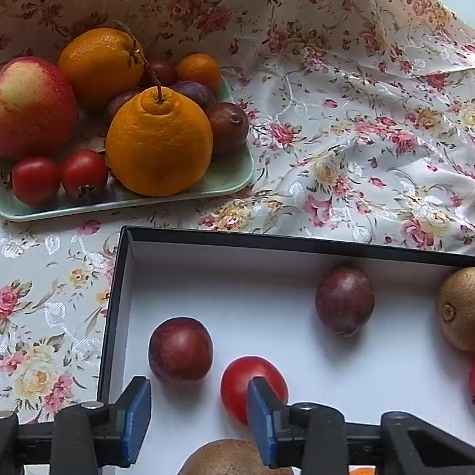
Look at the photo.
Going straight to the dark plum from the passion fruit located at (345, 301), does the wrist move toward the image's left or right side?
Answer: left
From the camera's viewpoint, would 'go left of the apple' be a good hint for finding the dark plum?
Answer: no
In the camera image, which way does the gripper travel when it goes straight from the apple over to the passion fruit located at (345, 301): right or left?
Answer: right
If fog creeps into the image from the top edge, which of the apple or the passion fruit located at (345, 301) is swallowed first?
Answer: the apple
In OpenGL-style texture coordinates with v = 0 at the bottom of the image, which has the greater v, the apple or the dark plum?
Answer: the apple
